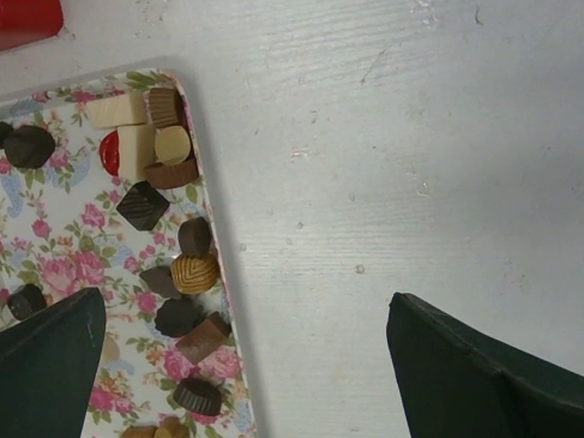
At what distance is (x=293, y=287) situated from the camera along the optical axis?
347mm

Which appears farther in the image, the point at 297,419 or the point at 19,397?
the point at 297,419

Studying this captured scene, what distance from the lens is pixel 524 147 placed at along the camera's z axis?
0.954 feet

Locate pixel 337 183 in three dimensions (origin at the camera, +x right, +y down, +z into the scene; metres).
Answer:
(0.027, -0.022, 0.321)

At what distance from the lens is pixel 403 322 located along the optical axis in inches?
5.29

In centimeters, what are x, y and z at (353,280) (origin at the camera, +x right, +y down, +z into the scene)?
(3.8, 3.9, 33.5)

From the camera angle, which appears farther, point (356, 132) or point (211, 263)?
point (211, 263)

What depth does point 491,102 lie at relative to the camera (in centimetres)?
28.9

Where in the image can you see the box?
(26,13)

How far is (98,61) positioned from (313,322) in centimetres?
22.4

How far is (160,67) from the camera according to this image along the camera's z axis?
329 millimetres

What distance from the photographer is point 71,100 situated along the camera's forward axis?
345mm

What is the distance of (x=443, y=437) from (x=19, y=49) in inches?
14.43

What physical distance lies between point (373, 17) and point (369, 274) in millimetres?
151

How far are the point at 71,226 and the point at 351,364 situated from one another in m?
0.224

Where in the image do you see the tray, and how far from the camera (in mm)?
(50, 249), 384 mm

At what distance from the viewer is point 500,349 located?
0.101m

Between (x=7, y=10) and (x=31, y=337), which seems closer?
(x=31, y=337)

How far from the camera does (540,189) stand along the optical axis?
294 millimetres
